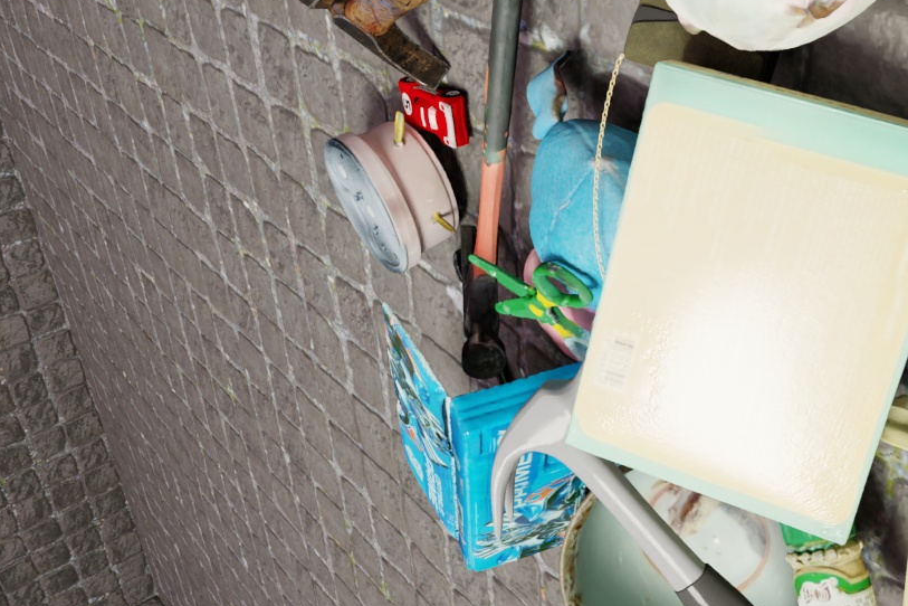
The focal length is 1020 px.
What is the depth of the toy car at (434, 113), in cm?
77.7
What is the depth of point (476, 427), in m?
0.657
